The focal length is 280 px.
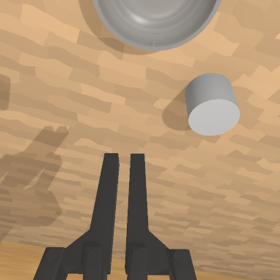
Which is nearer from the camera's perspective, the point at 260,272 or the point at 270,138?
the point at 270,138

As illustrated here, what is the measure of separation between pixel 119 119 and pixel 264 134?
0.520 feet

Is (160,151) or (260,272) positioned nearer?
(160,151)

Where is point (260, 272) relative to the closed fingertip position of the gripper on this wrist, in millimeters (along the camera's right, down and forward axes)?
(301, 312, 530)

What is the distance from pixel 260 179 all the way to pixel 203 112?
0.624 ft

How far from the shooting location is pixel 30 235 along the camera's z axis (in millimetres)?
522

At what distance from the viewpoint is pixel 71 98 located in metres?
0.268

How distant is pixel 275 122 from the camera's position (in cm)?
28.8

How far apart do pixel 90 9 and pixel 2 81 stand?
0.111 m

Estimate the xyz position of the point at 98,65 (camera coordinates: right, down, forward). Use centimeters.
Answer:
(-3.6, -6.5, 24.0)

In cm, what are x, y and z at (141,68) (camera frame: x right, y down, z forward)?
(0.1, -6.3, 24.1)

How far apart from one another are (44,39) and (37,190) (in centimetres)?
24.5

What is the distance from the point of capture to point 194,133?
11.92 inches

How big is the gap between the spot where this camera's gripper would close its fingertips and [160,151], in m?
0.191

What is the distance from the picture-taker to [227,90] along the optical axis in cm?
23.0

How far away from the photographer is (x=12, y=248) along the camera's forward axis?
0.545 m

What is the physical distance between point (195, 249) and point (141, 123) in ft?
1.247

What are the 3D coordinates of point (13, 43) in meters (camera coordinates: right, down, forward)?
(-0.103, -0.079, 0.226)

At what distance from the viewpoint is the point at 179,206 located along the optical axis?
16.84 inches

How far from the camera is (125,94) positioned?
0.864ft

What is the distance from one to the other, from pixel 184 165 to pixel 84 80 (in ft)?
0.550

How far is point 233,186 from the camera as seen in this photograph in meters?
0.381
